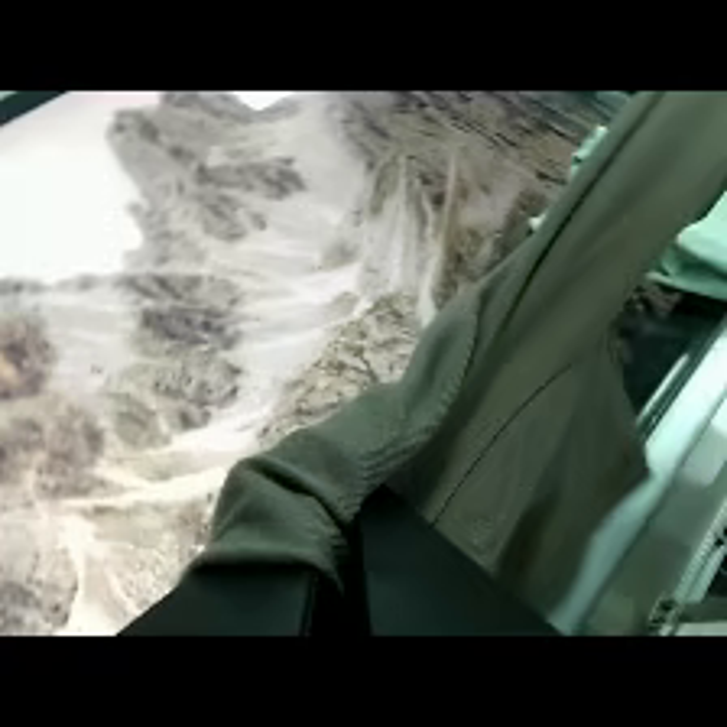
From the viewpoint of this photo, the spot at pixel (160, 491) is 72.5 centimeters away.
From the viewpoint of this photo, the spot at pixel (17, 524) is 69.3 centimeters away.
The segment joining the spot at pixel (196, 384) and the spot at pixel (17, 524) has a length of 21.2 centimeters.
